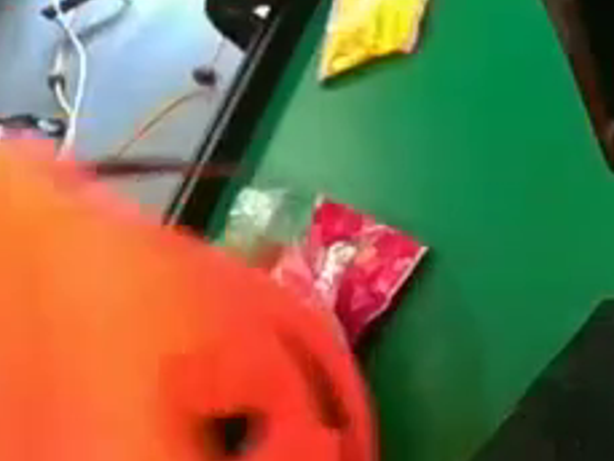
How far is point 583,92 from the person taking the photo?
0.204m

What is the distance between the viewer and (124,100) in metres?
3.117

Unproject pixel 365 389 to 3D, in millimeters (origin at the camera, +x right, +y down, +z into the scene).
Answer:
(24, 62, 343)

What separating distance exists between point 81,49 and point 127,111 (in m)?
0.780

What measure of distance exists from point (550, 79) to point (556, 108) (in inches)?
0.72

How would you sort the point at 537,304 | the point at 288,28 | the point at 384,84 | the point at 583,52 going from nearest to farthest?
the point at 583,52 < the point at 537,304 < the point at 384,84 < the point at 288,28

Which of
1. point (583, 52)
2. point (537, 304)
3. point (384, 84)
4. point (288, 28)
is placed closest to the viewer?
point (583, 52)

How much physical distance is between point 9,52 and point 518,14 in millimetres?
4008

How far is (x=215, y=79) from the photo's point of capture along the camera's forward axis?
272.5 cm

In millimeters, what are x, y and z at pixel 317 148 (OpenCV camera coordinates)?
(7, -42, 460)

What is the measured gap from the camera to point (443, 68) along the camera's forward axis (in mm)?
415

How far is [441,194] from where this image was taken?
37.0 centimetres

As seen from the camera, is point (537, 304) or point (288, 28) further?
point (288, 28)

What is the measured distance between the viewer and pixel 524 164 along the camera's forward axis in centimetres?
34.0

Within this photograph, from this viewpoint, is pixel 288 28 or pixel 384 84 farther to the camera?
pixel 288 28

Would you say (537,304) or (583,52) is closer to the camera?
(583,52)

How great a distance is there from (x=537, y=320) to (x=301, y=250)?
13.7cm

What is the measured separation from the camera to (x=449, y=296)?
335mm

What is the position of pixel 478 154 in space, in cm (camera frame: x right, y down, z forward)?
(7.3, -3.2, 36.4)

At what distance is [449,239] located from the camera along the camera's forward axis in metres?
0.351

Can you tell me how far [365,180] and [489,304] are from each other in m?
0.117

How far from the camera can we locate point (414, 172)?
0.391 meters

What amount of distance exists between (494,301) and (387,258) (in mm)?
60
